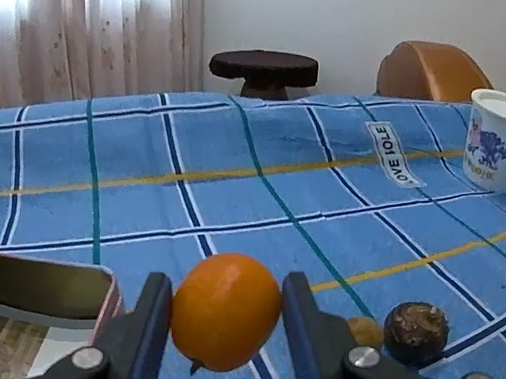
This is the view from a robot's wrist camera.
### How wide do my fingers need to spread to hold the small orange at (225, 312)?
3.1 centimeters wide.

### Which is farther away in this picture, the dark wrinkled fruit at (417, 326) or the small orange at (225, 312)?
The dark wrinkled fruit is deeper.

